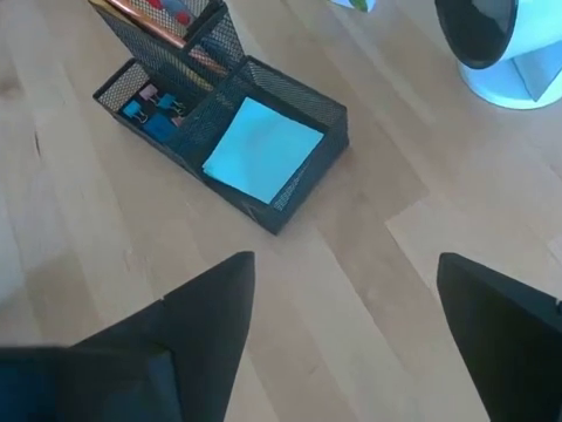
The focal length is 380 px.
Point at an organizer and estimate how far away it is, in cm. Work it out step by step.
Pixel: (208, 92)
Endpoints: (164, 153), (243, 53)
Size in the image = sqrt((243 - 164)**2 + (153 - 53)**2) = 127 px
Real size ~ 10.5 cm
Depth = focal length * real size / size in the image = 380 * 10.5 / 127 = 31.4 cm
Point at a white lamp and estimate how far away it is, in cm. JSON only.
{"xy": [498, 45], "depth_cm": 24.7}
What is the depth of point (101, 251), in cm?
32.1
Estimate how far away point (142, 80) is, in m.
0.365
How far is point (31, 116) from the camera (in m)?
0.382
